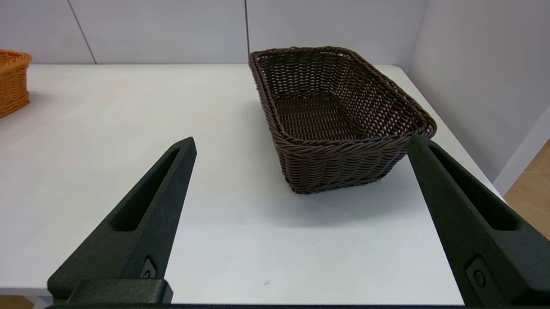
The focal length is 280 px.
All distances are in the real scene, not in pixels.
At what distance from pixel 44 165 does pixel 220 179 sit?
266 millimetres

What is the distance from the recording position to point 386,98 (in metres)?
0.388

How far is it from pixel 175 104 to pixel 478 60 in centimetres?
53.1

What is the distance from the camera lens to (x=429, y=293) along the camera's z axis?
24.8 cm

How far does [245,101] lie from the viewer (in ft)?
1.762

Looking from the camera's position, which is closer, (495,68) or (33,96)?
(495,68)

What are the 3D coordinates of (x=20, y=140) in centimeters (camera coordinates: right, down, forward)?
(-42.0, -2.5, 45.4)

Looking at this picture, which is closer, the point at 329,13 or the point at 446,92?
the point at 446,92

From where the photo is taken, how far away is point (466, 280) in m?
0.082

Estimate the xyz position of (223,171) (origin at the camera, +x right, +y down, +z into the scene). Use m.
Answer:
(-0.072, 0.021, 0.382)

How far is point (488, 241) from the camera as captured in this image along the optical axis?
72mm

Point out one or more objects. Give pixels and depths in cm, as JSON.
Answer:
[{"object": "dark brown basket", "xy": [339, 116], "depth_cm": 47.8}]

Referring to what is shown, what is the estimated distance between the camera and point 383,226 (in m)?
0.304

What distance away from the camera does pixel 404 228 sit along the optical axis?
0.994 ft

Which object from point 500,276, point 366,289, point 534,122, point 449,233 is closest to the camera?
point 500,276

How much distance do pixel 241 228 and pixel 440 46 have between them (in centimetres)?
52.0

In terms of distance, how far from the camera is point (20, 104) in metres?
0.536

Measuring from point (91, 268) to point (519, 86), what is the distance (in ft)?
1.620
